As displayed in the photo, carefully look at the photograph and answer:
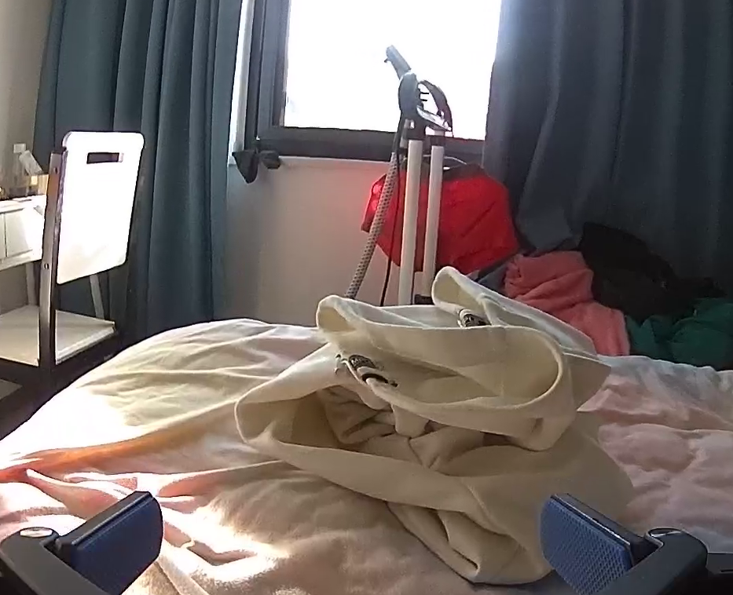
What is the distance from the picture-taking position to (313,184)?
1.876 metres

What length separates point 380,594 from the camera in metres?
0.337

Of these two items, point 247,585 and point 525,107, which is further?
point 525,107

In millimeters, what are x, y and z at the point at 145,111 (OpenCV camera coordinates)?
(-739, -648, 1820)

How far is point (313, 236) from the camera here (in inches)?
74.80

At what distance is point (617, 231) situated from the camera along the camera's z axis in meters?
1.592

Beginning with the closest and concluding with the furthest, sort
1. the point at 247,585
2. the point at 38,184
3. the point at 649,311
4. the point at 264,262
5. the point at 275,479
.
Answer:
1. the point at 247,585
2. the point at 275,479
3. the point at 649,311
4. the point at 38,184
5. the point at 264,262

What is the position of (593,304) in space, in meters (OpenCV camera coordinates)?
(0.569, 0.010, 1.395)

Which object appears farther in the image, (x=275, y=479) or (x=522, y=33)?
(x=522, y=33)

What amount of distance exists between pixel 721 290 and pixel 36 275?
2207mm

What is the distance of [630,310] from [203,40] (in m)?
1.532

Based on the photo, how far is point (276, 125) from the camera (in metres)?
1.910

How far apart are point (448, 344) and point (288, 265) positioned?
1553mm

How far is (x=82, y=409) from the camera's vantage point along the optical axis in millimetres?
511

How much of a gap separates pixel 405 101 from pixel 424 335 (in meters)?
0.904

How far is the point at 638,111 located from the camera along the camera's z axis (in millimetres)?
1565

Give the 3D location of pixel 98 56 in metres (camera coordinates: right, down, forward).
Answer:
(-0.926, -0.873, 1.781)

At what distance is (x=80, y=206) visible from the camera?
126.5 cm

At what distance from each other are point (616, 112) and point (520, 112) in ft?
0.960

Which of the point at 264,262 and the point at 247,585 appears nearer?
the point at 247,585

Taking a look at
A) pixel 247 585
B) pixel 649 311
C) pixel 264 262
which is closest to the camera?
pixel 247 585

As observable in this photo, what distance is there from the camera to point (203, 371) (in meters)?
0.584

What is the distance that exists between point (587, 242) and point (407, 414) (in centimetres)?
134.2
